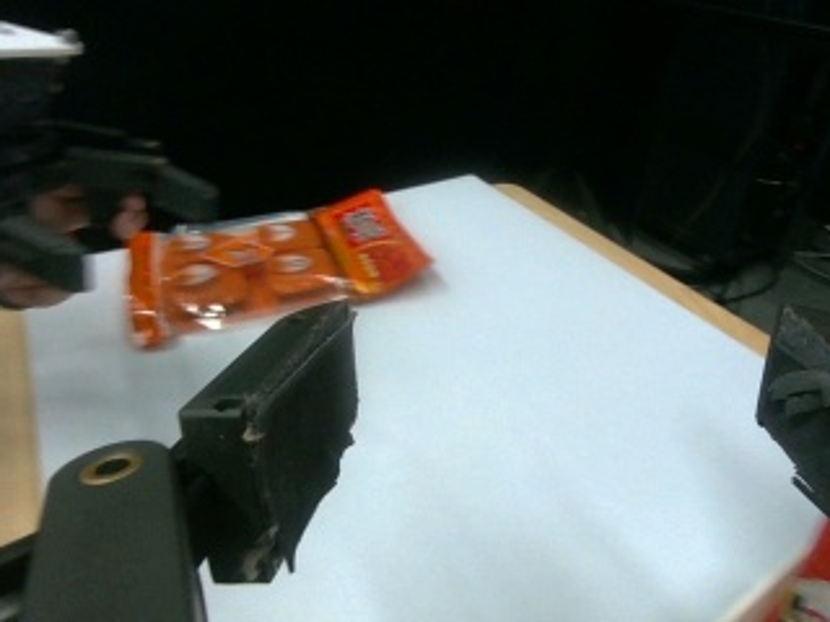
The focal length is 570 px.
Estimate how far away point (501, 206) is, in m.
0.693
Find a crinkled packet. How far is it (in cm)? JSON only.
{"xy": [226, 273], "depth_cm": 49.3}
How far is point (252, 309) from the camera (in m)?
0.476
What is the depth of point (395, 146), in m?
1.435
